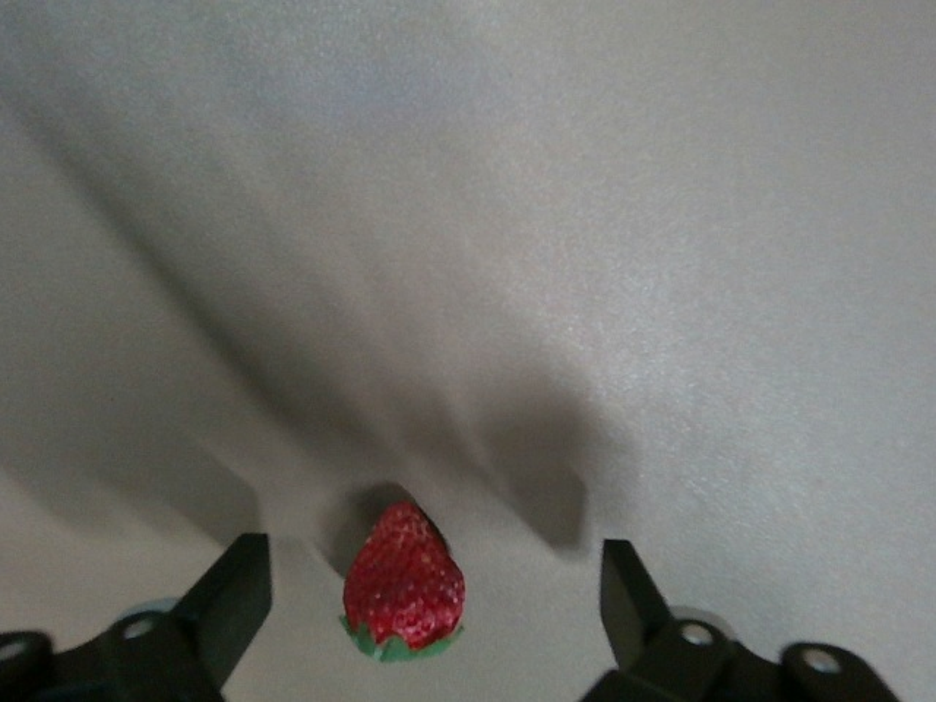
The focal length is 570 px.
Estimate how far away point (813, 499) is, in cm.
15.6
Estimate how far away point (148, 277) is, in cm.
13.4
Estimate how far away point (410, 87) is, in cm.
12.5
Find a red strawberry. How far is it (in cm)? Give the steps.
Location: (405, 584)
Opposite edges: (369, 537), (433, 652)
Size in pixels = √((433 - 369)² + (652 - 537)²) = 132 px
Actual size ≈ 3.1 cm
Distance = focal length · actual size / size in pixels = 570 · 3.1 / 132 = 13.4 cm
